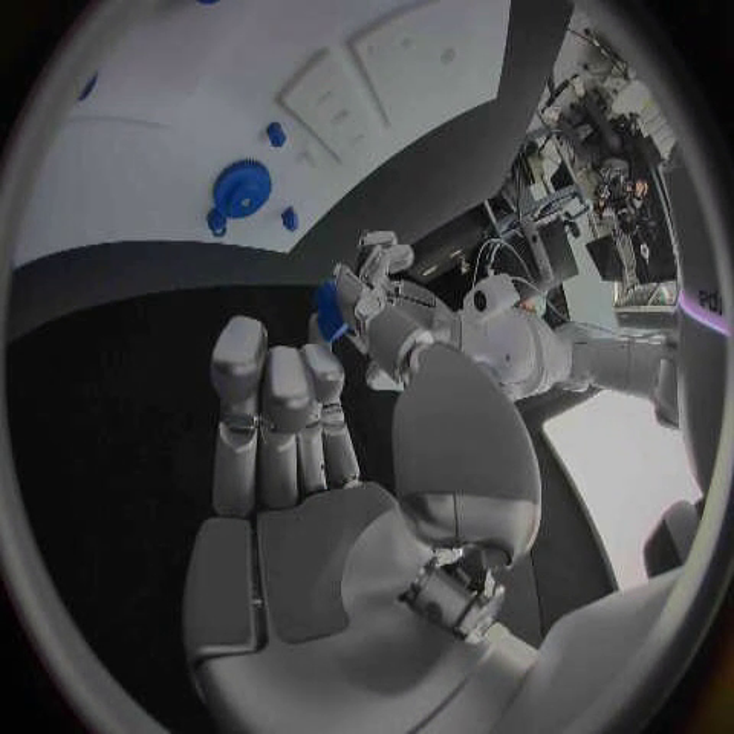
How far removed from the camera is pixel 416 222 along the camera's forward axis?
493 millimetres

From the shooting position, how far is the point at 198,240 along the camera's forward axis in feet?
0.594

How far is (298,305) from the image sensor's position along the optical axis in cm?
94.6

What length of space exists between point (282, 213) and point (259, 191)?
76mm

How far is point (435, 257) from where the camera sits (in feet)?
4.776

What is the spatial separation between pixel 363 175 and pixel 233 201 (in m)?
0.180

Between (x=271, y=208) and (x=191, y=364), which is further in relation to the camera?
(x=191, y=364)

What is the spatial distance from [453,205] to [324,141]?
0.460 m

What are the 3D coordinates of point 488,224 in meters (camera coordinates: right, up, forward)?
(0.864, 0.771, 1.110)

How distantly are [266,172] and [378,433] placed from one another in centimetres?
128.8

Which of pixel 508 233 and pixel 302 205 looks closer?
pixel 302 205

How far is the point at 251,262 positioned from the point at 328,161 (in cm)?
18.9

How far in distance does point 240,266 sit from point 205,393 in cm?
35.4

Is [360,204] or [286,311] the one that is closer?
[360,204]

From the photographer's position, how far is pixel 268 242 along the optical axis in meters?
0.275

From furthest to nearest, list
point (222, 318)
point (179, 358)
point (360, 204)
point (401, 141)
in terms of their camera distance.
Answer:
point (222, 318) → point (179, 358) → point (360, 204) → point (401, 141)

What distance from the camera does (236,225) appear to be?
8.07 inches

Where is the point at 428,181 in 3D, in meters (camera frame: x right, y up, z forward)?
(0.131, 0.285, 0.324)

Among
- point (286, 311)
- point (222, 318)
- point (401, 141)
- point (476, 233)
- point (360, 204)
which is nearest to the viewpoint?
point (401, 141)

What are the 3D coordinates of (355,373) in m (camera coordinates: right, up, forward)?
(-0.033, -0.038, 1.261)

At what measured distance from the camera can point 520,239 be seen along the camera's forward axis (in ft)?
3.263

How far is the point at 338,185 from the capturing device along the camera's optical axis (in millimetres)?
244

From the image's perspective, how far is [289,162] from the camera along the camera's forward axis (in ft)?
0.557
